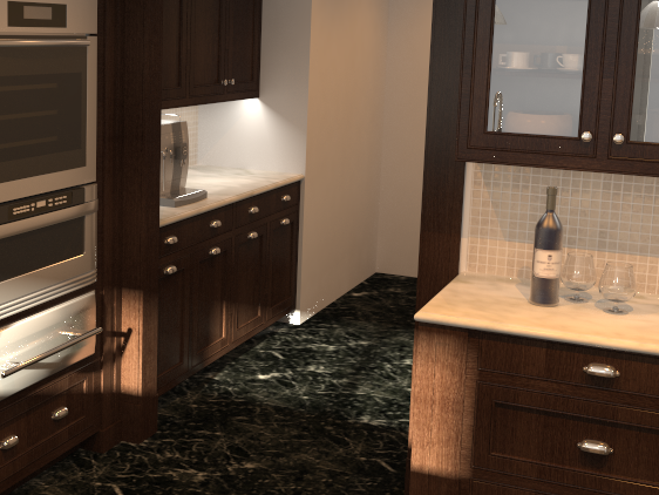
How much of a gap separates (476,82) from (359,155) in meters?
3.67

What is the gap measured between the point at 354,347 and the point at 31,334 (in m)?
2.51

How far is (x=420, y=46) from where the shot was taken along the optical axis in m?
7.24

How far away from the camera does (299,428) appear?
4.64 meters

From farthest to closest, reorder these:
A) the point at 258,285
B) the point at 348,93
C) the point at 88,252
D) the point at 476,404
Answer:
the point at 348,93 > the point at 258,285 > the point at 88,252 > the point at 476,404

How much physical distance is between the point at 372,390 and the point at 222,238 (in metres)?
1.05

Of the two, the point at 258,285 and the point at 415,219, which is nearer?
the point at 258,285

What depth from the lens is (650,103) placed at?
3.17 m

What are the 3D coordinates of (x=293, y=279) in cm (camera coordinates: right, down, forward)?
(-21, 19, 613)

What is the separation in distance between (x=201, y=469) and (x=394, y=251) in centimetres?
366

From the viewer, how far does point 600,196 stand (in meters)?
3.56

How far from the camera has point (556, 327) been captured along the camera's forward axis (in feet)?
10.2

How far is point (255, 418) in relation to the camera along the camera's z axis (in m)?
4.73

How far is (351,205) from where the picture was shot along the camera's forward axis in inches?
273

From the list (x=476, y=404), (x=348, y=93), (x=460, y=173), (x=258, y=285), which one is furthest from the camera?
(x=348, y=93)

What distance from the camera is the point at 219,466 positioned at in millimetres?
4203

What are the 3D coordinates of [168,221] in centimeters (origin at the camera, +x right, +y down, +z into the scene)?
(-71, -12, 450)

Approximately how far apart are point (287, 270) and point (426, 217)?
93.0 inches

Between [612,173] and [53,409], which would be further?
[53,409]

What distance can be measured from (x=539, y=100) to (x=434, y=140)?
522 mm

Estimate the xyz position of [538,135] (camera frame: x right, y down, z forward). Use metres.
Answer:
(0.66, -0.35, 3.29)

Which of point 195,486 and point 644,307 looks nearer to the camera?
point 644,307

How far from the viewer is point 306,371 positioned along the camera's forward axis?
213 inches
